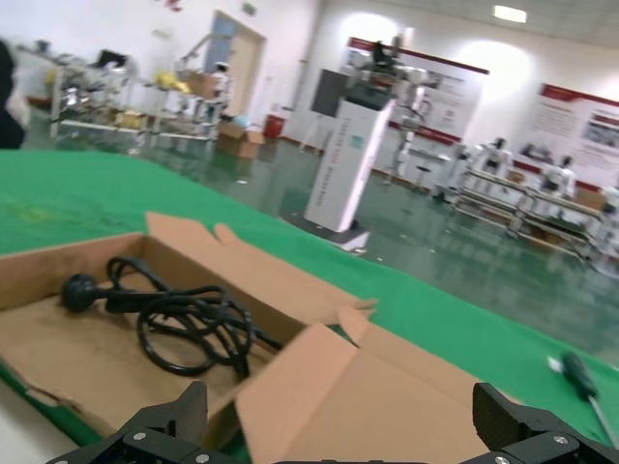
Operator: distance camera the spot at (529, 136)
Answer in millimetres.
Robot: Around 5874 millimetres.
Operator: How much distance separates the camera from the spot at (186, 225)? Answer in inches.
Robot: Roughly 22.1 inches.
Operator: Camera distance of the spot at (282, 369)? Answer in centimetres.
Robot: 29.1 centimetres, roughly.
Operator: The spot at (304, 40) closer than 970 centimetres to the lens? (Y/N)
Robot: Y
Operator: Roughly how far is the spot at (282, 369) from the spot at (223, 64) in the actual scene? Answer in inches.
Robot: approx 243.5 inches
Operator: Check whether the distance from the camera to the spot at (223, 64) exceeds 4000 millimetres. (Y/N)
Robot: Y
